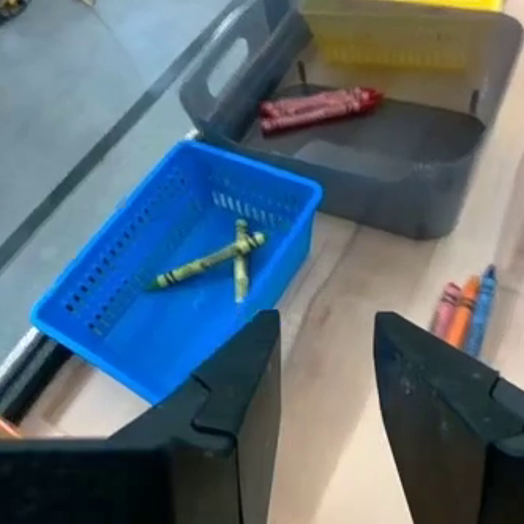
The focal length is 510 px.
Question: If the left and right halves of the photo were swapped, would the blue crayon @ <486, 292> end up in the left half?
Answer: yes

Question: Suppose the picture is reflected across a vertical line. Would the green crayon @ <240, 247> then sit to the right or left of the blue crayon @ <486, 292>?
Answer: right

